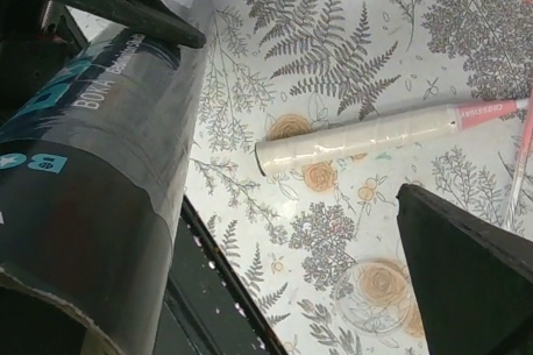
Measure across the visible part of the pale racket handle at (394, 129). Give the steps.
True span ≈ 20.8 cm
Endpoints: (257, 160), (516, 103)
Span in pixels = sqrt((516 - 257)^2 + (160 - 103)^2) = 265 px
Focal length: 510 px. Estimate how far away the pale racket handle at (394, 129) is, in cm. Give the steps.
Depth = focal length * true span / span in pixels = 510 * 20.8 / 265 = 40.0 cm
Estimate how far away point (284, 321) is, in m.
0.451
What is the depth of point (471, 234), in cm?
10.0
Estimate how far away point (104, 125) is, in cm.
14.1
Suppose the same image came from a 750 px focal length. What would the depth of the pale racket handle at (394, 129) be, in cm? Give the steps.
Depth = focal length * true span / span in pixels = 750 * 20.8 / 265 = 58.9 cm
